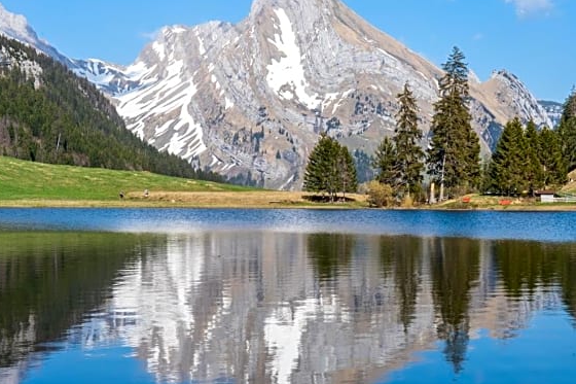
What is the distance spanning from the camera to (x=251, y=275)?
49.6m

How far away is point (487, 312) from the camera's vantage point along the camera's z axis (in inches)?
1429

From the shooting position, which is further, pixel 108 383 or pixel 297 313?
pixel 297 313

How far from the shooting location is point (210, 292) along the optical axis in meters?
41.7

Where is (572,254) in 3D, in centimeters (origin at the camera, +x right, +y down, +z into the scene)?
(2137, 473, 6353)

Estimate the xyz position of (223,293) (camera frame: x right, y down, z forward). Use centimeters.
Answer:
(-307, 488, 4136)

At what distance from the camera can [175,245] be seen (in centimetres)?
7150

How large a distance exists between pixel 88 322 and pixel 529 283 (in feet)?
80.5

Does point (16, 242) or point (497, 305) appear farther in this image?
point (16, 242)

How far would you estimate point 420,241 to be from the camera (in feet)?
258

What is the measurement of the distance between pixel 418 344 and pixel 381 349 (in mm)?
1631

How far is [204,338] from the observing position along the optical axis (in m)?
30.2

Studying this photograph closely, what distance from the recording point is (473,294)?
41.7 meters

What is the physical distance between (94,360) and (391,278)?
24764 mm

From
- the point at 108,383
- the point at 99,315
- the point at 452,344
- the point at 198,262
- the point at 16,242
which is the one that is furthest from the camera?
the point at 16,242

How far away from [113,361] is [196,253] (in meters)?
37.1

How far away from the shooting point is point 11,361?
85.9ft

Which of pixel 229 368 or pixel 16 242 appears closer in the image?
pixel 229 368

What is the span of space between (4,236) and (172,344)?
55.3 m

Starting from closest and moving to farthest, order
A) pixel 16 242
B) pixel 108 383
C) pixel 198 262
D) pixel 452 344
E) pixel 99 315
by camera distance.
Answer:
1. pixel 108 383
2. pixel 452 344
3. pixel 99 315
4. pixel 198 262
5. pixel 16 242

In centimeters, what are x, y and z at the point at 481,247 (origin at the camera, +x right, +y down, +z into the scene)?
(1628, 467, 7121)

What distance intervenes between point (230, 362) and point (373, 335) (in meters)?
6.48

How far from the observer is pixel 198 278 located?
47.5 m
